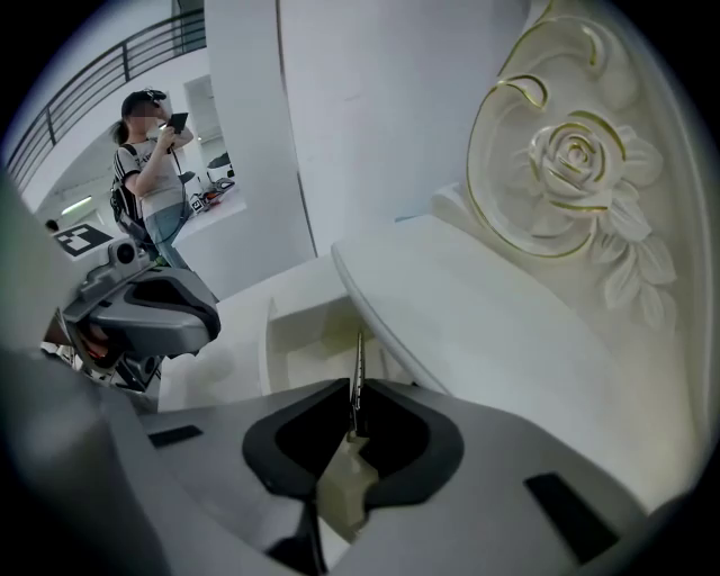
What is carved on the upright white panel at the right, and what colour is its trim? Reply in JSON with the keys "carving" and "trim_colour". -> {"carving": "rose with leaves", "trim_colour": "gold"}
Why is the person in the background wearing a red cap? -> The cap isn't red; it is dark, close to black.
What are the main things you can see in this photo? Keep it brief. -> Robot grippers, white carved furniture, an open drawer, a person, a railing
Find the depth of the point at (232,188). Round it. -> About 80 cm from the camera.
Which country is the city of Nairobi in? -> Kenya
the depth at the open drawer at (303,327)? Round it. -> The depth is 14 cm.
